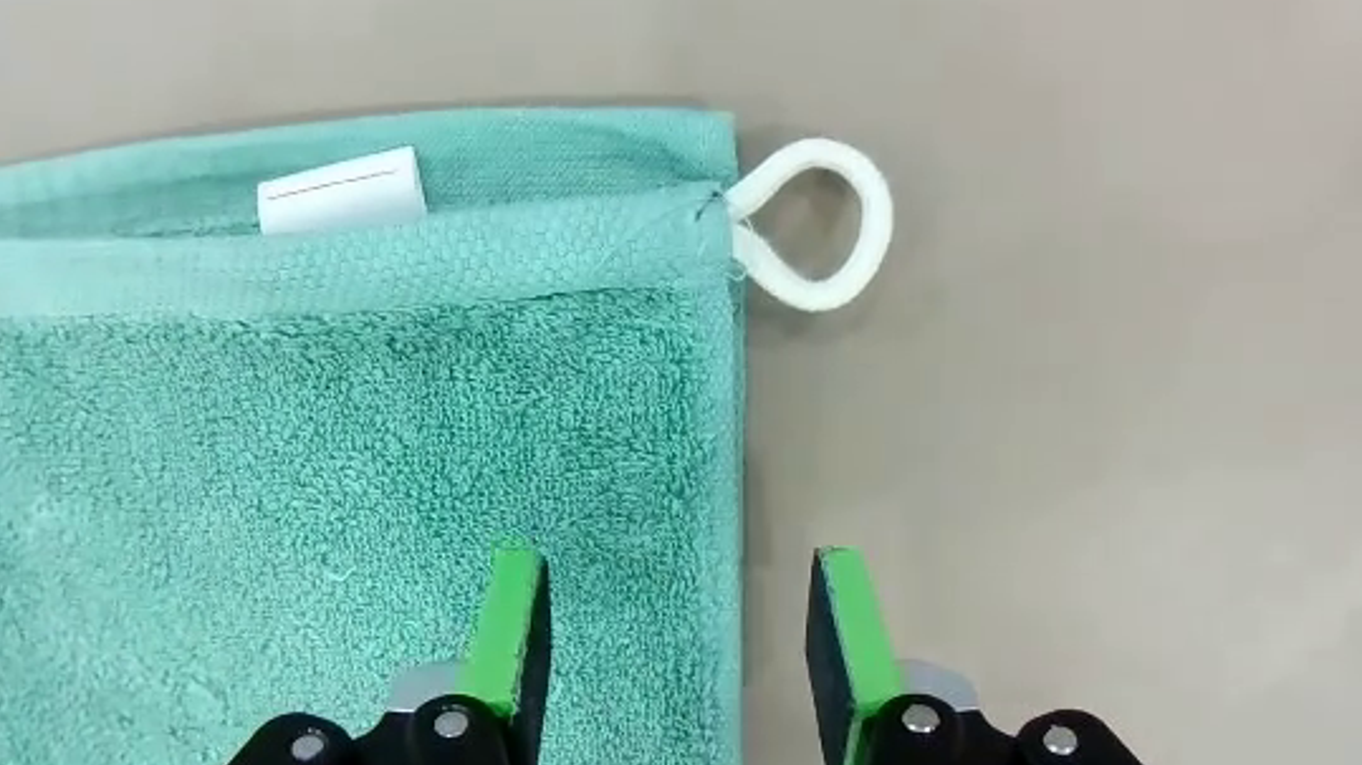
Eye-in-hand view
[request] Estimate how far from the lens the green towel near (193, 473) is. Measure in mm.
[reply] About 170 mm.
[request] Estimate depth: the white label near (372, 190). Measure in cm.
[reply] About 16 cm.
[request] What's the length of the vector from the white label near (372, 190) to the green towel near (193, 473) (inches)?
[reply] About 3 in.
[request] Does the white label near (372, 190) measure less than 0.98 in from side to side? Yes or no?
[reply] Yes.
